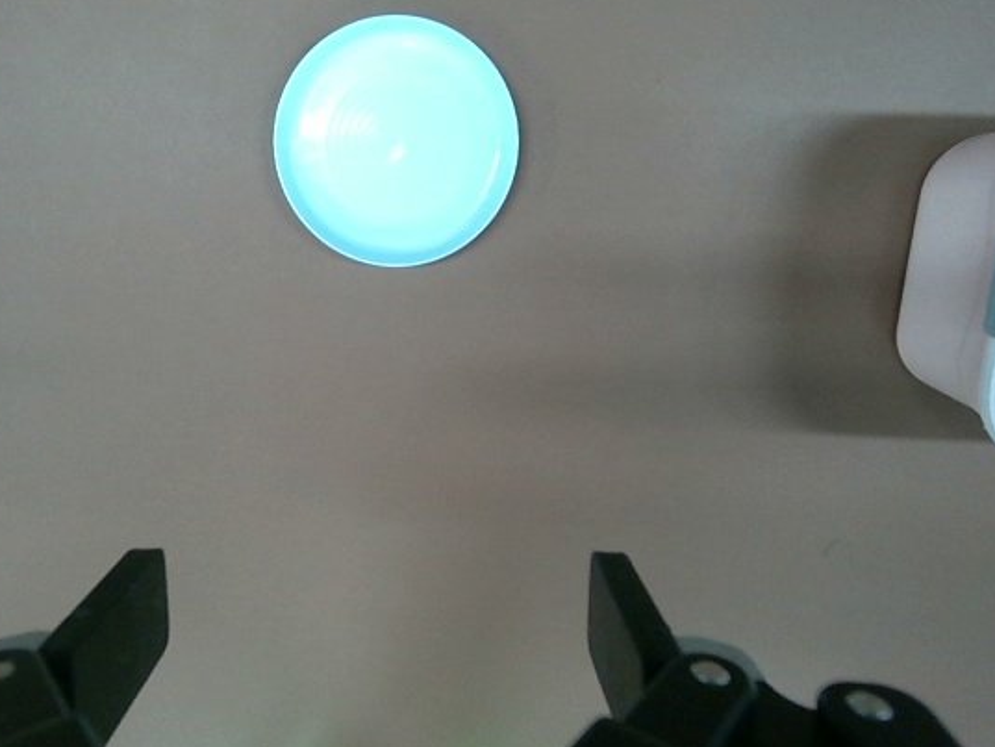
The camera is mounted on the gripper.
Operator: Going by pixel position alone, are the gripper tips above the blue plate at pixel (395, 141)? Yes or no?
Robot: No.
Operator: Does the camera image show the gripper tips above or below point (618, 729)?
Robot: Above.
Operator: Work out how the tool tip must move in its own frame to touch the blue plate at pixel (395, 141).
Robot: Left by 11 mm / up by 166 mm / forward by 408 mm.
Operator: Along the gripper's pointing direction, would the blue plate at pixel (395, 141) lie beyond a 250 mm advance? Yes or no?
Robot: Yes.
